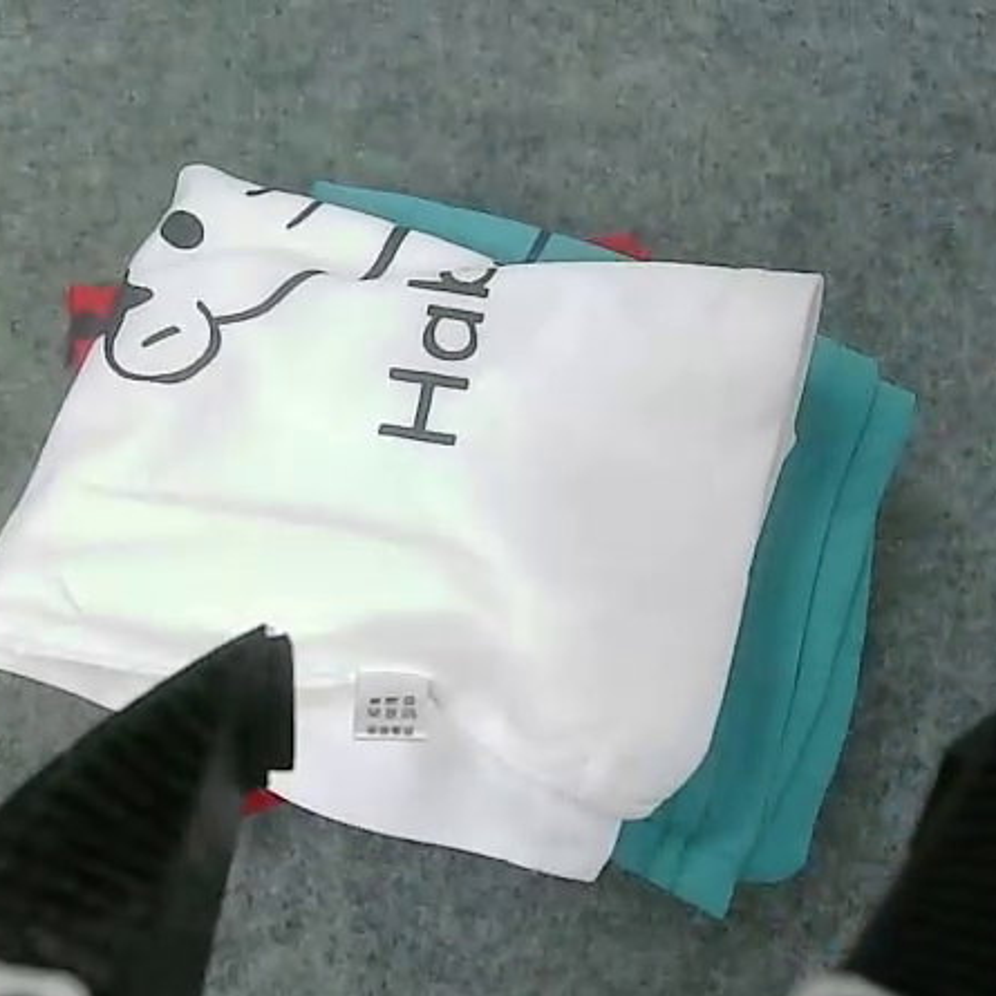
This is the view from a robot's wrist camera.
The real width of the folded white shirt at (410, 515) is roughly 157 millimetres.
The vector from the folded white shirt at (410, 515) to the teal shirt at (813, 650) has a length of 100 millimetres.
